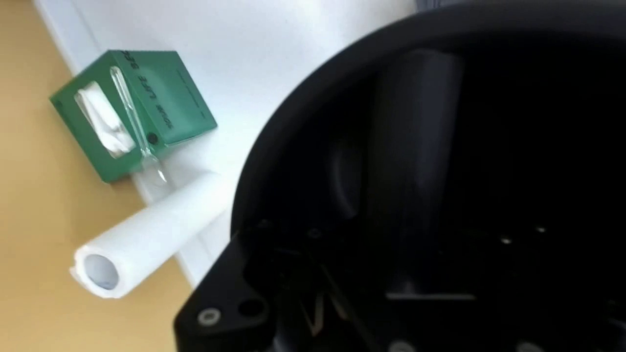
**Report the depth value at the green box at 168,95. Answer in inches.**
17.3 in

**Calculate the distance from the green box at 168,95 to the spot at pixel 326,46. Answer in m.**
0.203 m

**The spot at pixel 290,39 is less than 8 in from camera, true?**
No

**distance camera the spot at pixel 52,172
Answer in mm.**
438 mm

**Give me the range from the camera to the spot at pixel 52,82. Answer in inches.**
18.3 in

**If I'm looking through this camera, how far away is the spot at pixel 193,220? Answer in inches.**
18.3 in

